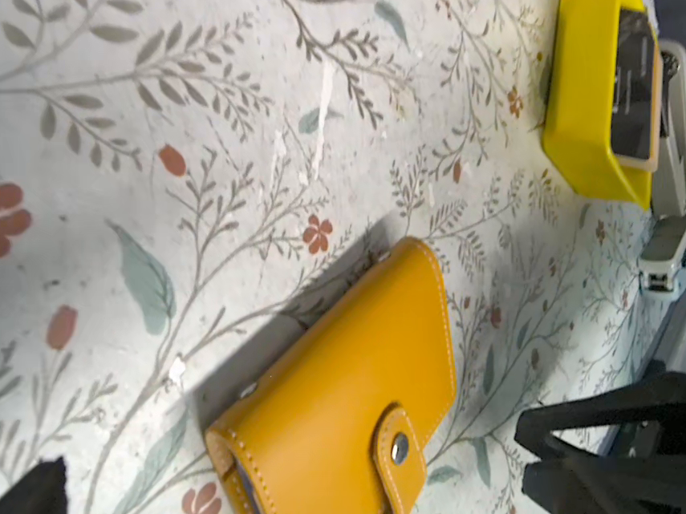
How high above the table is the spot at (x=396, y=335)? 2.0 cm
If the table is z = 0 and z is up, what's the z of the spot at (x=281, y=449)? 1.9 cm
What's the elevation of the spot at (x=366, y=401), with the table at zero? 2.0 cm
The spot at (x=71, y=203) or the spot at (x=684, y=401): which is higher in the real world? The spot at (x=684, y=401)
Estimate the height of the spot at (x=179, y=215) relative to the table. 0.0 cm
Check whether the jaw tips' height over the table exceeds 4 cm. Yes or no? Yes
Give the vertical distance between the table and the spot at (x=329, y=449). 1.9 cm
